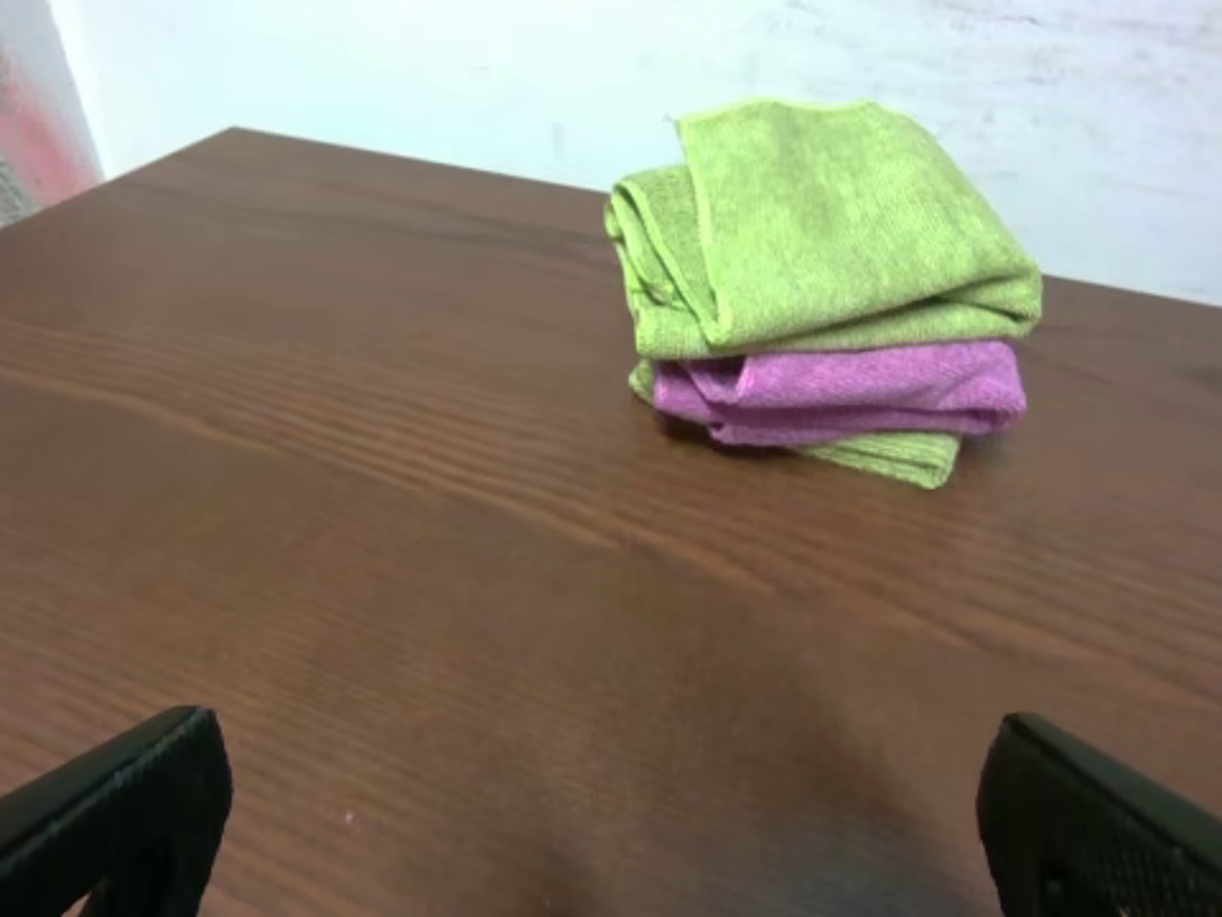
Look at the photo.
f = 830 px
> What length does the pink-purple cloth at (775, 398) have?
Looks like 5.8 inches.
